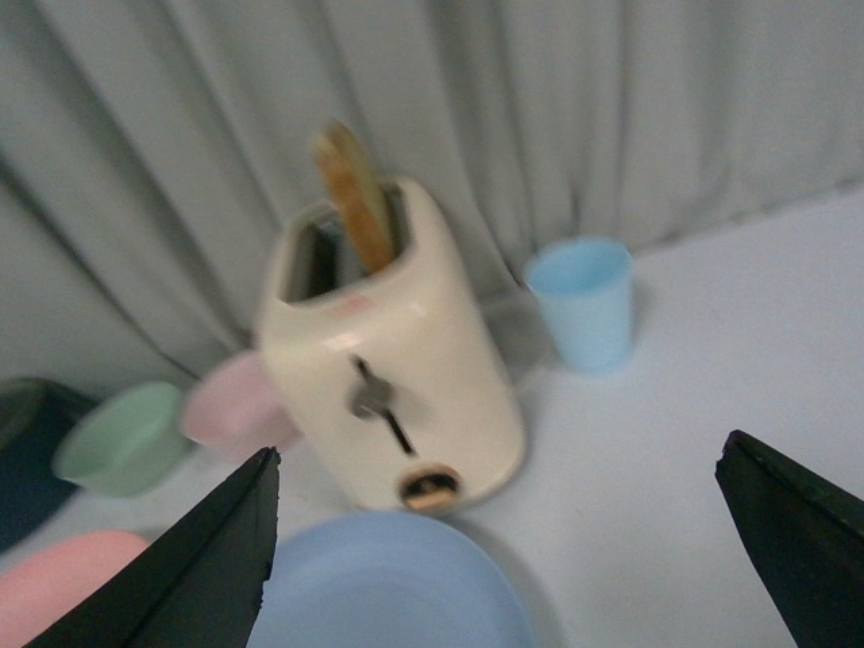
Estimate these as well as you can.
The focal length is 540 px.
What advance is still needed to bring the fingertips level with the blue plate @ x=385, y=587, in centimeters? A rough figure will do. 15
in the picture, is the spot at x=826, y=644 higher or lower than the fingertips lower
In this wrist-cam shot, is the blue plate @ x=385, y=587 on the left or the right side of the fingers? left
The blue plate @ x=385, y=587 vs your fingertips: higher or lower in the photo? lower
